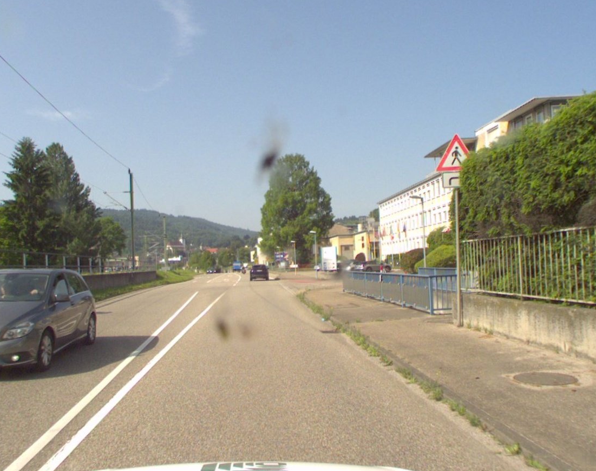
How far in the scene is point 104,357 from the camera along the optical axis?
8790 millimetres

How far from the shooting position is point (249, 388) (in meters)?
6.67

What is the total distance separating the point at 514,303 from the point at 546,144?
8.87ft

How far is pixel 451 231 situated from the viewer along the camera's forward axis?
464 inches

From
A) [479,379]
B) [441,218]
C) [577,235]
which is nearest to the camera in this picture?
[479,379]

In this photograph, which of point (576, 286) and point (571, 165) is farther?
point (576, 286)

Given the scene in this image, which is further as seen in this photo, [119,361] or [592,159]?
[119,361]

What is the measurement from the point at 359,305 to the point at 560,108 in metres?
11.2

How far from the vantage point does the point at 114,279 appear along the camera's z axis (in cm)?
3221

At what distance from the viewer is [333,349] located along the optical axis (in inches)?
388

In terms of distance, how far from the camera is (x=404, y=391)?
6.55 m

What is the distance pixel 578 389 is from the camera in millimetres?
6056

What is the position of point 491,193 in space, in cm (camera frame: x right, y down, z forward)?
(323, -69, 952)

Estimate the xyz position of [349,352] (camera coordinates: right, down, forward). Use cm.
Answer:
(87, 209, 956)

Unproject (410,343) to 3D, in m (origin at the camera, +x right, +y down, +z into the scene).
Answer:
(1.93, 1.92, 9.59)

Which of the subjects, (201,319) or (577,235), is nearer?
(577,235)

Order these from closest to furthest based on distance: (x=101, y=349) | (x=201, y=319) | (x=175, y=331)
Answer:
(x=101, y=349) → (x=175, y=331) → (x=201, y=319)

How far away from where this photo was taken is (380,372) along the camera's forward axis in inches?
303

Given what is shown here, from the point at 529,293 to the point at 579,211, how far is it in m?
2.37

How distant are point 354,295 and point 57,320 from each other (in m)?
15.8

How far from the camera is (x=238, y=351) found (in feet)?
31.3

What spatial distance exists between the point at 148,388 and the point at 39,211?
2506 inches

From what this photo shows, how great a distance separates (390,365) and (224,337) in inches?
177
